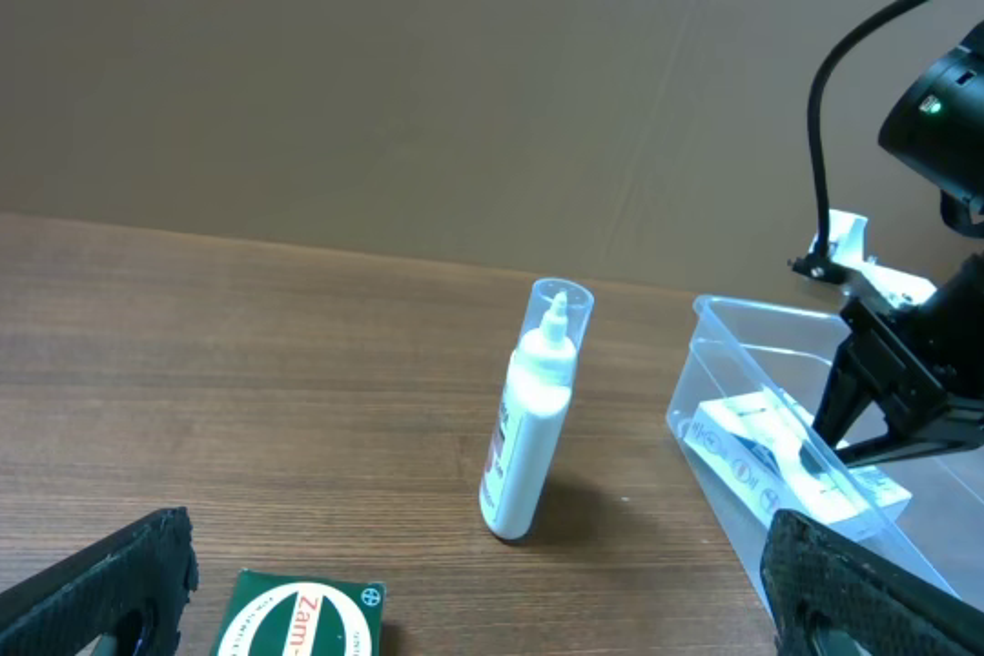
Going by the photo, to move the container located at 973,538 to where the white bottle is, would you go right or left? left
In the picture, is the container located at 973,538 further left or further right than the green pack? right
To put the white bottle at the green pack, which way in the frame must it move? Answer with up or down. down
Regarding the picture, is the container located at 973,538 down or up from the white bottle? down
